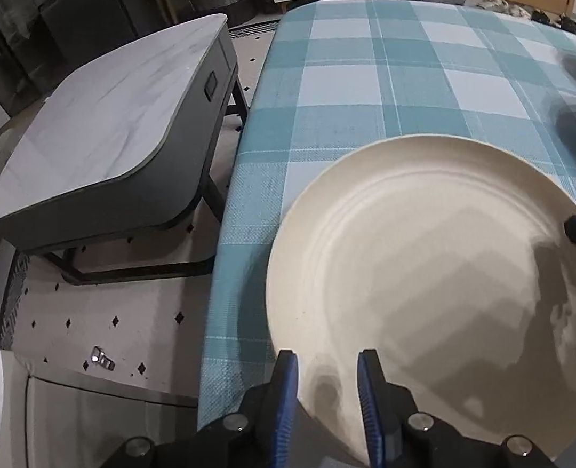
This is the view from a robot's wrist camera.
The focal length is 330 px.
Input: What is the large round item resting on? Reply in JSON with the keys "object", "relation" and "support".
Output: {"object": "cream plate", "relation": "on", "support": "blue and white checked cloth"}
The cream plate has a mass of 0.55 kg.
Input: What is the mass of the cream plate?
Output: 0.55 kg
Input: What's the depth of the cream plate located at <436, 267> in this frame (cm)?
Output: 16.0 cm
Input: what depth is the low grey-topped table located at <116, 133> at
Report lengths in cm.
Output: 48.2 cm
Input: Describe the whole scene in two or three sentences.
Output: A large, empty cream plate sits on a surface covered with a blue and white checked cloth, with black gripper parts at the bottom of the view. To the left is a low table with a pale, marbled top and dark grey sides, standing above a greyish floor.
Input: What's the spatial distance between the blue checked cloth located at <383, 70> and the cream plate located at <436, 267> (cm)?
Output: 22.9 cm
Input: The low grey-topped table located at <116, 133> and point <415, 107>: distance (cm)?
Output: 46.3 cm
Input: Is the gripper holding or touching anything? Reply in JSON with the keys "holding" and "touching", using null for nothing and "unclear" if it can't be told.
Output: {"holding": null, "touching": "unclear"}
